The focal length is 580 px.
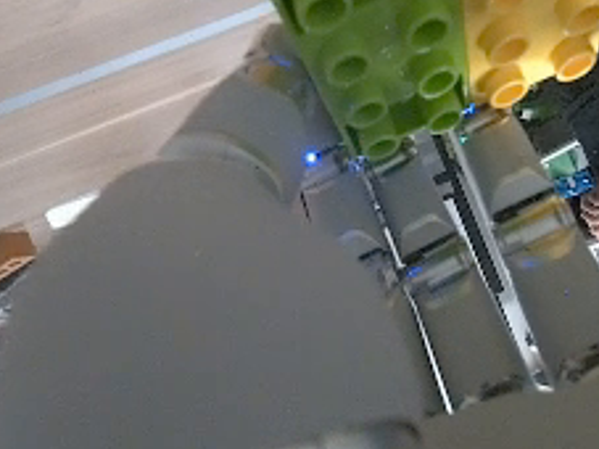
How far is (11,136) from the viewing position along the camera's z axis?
1.643 ft

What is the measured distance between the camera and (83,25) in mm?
399

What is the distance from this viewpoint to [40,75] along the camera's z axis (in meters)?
0.436

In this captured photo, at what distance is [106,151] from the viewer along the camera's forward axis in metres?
0.619

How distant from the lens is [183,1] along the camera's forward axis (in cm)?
42.0

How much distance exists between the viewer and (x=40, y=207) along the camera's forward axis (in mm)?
687

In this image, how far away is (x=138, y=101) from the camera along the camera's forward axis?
53.9cm

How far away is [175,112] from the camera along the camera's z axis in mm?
598

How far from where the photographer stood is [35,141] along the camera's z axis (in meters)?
0.530
